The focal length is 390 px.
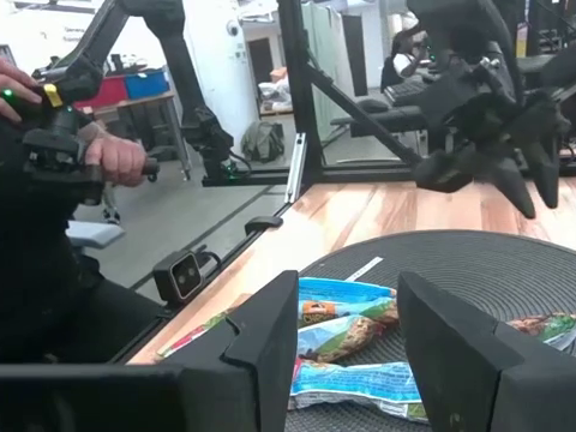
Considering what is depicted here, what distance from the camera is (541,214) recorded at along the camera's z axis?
51.2 centimetres

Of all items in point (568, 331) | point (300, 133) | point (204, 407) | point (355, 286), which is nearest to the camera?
point (204, 407)

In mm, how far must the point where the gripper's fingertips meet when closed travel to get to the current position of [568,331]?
277

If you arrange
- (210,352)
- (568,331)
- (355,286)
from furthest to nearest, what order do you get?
(355,286) > (568,331) > (210,352)

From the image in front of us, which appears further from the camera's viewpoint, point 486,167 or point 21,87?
point 21,87

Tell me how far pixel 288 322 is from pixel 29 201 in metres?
0.65

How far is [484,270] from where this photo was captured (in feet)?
1.34

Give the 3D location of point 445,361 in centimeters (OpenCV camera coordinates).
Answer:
(3.1, 2.9, 7.4)

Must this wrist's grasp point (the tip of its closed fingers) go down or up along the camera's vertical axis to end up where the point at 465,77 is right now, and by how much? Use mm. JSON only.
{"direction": "up", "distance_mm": 135}

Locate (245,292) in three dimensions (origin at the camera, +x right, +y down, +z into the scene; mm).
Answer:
(-47, 85, 438)

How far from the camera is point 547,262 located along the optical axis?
0.40m

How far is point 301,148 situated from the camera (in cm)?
76.6

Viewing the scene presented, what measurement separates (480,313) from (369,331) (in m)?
0.26

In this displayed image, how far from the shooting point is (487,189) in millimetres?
617

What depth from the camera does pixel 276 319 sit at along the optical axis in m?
0.07

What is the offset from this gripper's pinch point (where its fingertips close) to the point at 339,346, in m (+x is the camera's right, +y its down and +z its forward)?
(0.025, 0.089, 0.211)

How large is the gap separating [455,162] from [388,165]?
374 millimetres

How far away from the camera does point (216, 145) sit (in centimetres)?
86.7

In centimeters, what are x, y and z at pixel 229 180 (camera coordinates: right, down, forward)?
(-13.5, -8.3, 92.0)

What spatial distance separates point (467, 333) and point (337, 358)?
270 millimetres

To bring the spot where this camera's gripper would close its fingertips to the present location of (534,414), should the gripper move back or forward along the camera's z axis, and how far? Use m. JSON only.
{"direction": "back", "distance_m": 0.059}

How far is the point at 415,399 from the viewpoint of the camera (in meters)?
0.26

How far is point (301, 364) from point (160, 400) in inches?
11.29

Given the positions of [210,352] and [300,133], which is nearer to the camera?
[210,352]

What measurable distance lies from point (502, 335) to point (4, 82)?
1.844 feet

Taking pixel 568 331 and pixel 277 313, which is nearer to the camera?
pixel 277 313

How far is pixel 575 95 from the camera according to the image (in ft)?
1.00
